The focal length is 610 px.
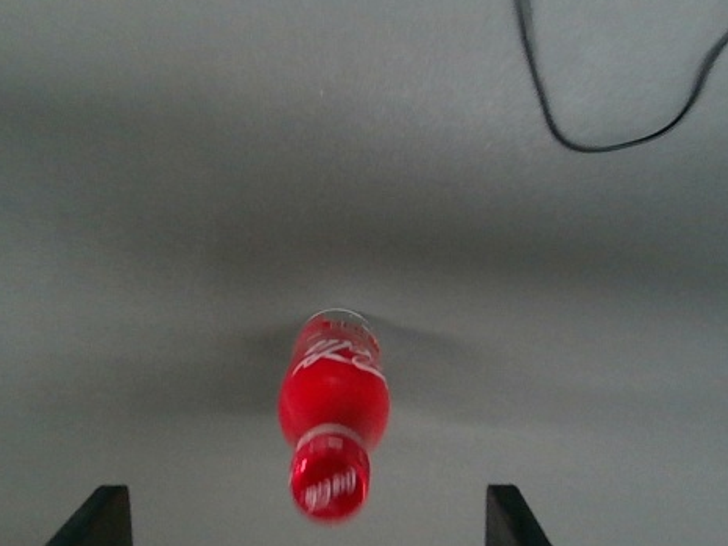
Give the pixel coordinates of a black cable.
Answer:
(592,149)

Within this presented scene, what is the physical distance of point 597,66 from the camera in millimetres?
367

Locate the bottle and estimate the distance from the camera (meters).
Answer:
(334, 413), 0.244 meters

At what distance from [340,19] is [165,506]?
32.9 cm

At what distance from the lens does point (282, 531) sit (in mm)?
396

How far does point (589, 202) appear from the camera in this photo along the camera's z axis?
0.377 metres

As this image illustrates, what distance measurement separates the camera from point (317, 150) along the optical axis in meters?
0.368

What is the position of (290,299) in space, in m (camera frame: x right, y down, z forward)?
(-0.046, 0.017, 0.378)

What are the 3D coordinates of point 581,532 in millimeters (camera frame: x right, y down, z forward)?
(145, 174, 403)

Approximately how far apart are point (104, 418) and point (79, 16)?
0.250 m

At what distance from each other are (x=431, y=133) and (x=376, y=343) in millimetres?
132

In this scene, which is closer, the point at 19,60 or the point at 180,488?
the point at 19,60

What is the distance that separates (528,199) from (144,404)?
27.6 centimetres

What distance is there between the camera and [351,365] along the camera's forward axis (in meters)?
0.267

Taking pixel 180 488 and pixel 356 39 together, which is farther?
pixel 180 488

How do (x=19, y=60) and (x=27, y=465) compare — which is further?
(x=27, y=465)

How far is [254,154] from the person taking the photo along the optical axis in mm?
367

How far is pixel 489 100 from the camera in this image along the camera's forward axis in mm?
368

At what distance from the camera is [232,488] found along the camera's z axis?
39.2 centimetres
